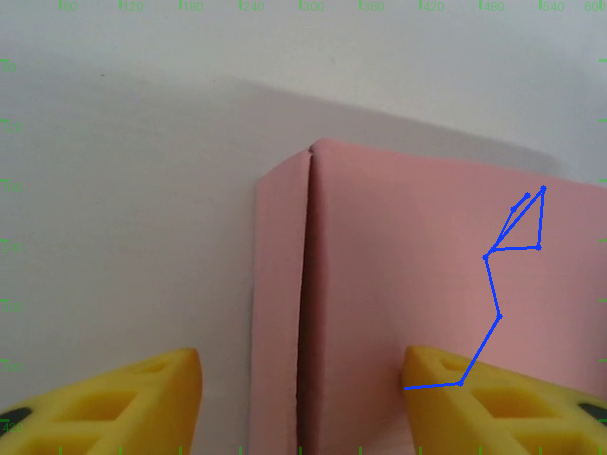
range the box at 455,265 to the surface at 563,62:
15.9 centimeters.
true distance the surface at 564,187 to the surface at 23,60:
17.1 centimeters.
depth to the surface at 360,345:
9.3 centimeters.
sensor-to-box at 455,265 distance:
10.7 centimeters.
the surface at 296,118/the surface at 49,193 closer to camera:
The surface at 49,193.
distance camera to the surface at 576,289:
12.7 centimeters.
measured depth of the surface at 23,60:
9.9 centimeters.
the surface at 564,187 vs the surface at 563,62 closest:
The surface at 564,187.
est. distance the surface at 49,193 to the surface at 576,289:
16.8 centimeters.
